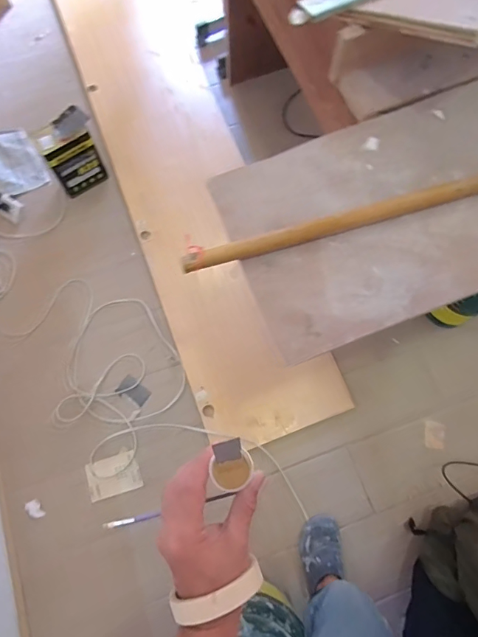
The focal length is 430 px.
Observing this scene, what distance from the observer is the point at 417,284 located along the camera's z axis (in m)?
0.607

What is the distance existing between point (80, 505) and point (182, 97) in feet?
4.853

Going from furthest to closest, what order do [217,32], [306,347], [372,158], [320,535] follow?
1. [217,32]
2. [320,535]
3. [372,158]
4. [306,347]

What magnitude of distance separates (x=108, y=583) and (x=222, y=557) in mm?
1054

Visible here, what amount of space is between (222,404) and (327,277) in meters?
0.785

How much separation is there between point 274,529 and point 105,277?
958 mm

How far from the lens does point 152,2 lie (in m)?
1.849

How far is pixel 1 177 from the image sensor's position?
158.7 cm

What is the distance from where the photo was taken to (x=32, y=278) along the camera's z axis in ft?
4.850

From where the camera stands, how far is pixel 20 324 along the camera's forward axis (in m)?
1.428

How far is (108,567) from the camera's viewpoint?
1.223m

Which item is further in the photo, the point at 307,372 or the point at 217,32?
the point at 217,32

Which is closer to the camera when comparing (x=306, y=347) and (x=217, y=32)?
(x=306, y=347)

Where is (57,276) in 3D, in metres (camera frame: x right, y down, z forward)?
(-0.625, -0.146, 1.477)

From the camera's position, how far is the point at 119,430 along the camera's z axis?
1314 millimetres

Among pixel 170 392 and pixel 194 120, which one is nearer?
pixel 170 392

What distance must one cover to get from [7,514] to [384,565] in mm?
1095

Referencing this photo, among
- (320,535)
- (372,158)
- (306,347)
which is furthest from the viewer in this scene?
(320,535)

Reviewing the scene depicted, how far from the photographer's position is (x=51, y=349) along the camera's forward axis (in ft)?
4.597

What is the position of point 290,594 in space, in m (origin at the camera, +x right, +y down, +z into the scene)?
(0.141, 0.760, 1.178)

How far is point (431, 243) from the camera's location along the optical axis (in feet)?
2.027

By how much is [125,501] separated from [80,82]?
1589 millimetres

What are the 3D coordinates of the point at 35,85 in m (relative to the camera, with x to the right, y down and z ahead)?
(-0.818, -0.937, 1.722)
